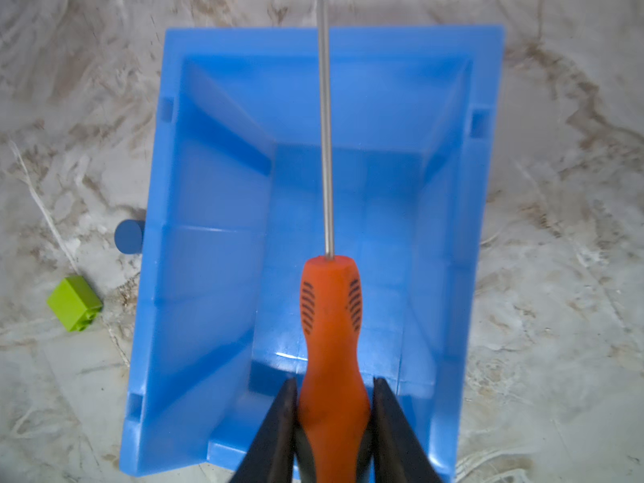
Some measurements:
the spot at (152, 25) depth: 27 centimetres.
the spot at (234, 23) depth: 25 centimetres.
the spot at (529, 305) depth: 19 centimetres.
the spot at (310, 203) depth: 23 centimetres.
